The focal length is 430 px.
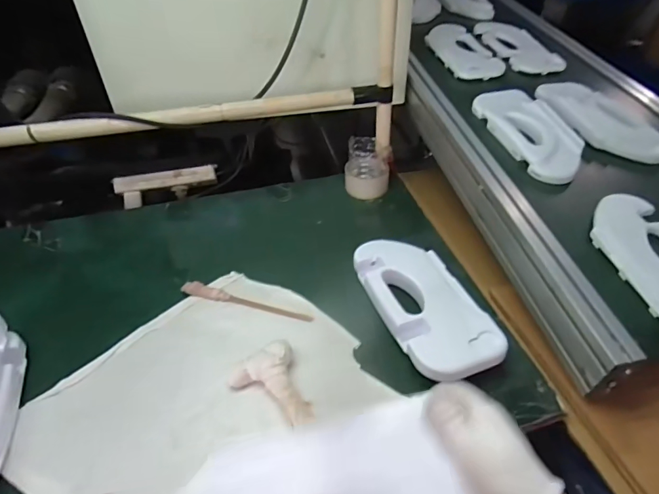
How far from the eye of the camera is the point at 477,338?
1.712 ft

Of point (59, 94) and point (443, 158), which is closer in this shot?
point (443, 158)

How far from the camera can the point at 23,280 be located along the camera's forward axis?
0.70m

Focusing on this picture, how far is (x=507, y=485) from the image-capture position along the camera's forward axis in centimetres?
30.0

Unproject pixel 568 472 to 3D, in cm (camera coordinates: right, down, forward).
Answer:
(30.3, 28.5, 52.0)

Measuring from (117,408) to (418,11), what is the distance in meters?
1.12

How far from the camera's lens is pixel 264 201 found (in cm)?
83.8

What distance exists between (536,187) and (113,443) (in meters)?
0.67

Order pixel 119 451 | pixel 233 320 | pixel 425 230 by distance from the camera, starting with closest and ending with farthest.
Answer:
pixel 119 451 < pixel 233 320 < pixel 425 230

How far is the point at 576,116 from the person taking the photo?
0.74m

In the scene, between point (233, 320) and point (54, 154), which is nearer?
point (233, 320)

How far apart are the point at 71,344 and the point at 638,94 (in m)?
1.10

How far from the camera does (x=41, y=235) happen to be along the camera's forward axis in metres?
0.78

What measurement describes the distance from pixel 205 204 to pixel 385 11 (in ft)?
1.53

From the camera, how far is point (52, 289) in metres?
0.69

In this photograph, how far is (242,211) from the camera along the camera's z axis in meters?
0.82

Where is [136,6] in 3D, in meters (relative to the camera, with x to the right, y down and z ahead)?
(-0.320, -0.402, 0.744)

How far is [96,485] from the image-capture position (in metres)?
0.48

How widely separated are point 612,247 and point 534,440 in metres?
0.28

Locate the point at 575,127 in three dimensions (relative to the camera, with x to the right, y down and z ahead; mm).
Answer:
(432, -210, 722)

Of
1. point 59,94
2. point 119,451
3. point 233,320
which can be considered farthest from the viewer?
point 59,94

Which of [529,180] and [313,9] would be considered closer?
[529,180]

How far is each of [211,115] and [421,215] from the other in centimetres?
39.4
